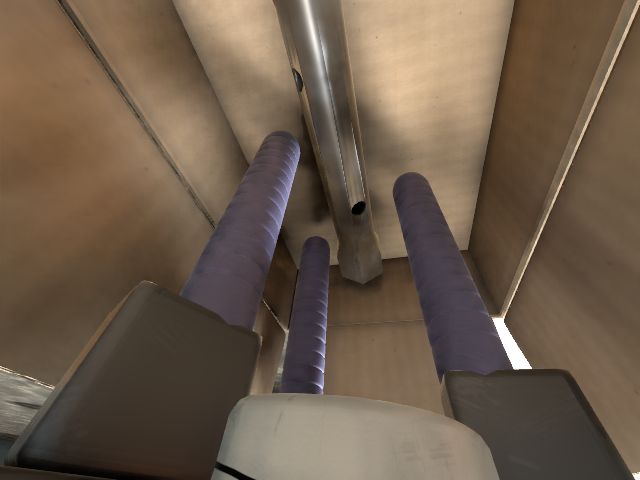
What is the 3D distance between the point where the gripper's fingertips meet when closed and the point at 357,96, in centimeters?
4.7

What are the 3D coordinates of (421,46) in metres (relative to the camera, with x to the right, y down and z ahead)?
(0.043, -0.082, 0.110)

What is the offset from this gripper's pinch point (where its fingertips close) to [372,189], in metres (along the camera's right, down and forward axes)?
(0.024, -0.006, 0.021)

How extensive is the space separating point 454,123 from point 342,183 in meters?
0.064

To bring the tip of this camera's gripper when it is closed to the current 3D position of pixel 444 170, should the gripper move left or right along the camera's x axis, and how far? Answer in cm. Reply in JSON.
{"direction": "right", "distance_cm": 6.2}

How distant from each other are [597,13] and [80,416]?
13.1cm

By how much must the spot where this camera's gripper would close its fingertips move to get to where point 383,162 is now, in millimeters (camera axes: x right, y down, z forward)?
(27, -19, 8)

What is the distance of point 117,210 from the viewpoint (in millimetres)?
73

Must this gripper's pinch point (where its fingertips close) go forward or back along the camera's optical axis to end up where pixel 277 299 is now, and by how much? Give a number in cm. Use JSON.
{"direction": "forward", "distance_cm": 3.0}

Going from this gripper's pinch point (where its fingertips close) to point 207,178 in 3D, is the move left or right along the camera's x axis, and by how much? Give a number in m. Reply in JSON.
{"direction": "left", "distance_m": 0.057}

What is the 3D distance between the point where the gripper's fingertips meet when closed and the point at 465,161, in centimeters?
7.4

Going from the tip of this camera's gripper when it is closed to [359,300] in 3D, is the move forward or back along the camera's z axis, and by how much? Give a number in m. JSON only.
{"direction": "forward", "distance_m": 0.042}

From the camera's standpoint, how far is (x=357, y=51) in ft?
0.370

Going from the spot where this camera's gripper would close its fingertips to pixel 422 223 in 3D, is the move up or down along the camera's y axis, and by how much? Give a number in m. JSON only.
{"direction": "down", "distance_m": 0.019}

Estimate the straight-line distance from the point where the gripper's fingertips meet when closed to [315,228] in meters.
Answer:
0.050

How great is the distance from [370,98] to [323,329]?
0.110 m

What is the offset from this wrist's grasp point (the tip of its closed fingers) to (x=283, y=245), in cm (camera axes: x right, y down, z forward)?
(-3.5, 2.9, 5.3)

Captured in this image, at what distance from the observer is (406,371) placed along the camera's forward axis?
0.144 metres

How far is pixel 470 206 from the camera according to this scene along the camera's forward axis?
16.4cm

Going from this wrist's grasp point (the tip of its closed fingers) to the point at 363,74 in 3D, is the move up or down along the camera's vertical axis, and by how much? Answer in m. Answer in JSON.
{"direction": "up", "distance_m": 0.050}
